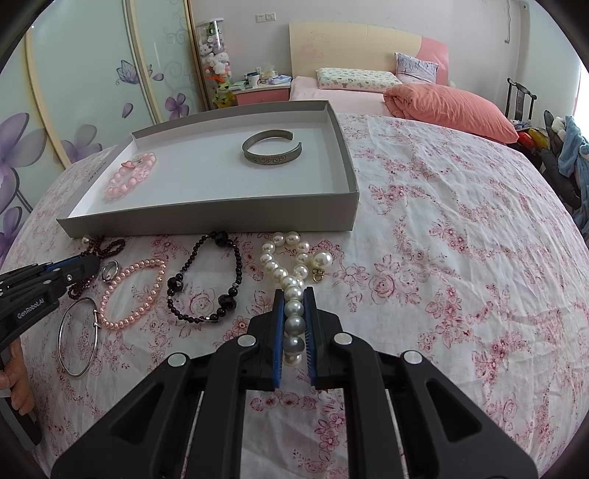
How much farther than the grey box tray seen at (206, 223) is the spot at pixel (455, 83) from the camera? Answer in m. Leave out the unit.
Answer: 1.303
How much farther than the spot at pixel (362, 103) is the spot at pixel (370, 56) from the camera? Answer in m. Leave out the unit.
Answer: 0.253
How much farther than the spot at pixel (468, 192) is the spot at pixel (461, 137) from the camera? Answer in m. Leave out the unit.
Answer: 0.092
